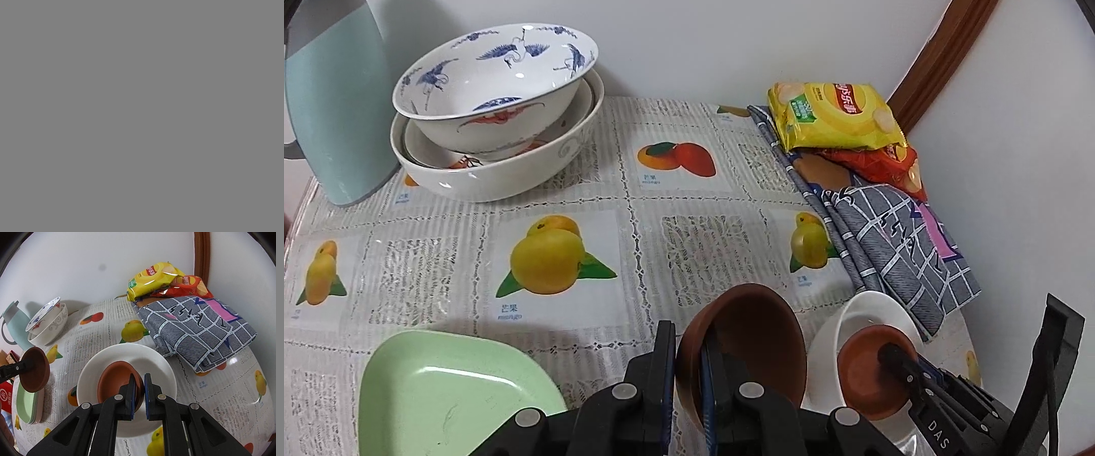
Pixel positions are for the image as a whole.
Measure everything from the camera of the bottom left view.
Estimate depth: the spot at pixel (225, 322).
7.4in
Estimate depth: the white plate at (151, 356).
5.4in
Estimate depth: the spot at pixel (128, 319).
10.6in
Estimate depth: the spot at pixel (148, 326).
8.3in
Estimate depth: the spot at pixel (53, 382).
7.2in
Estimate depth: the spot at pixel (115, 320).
11.0in
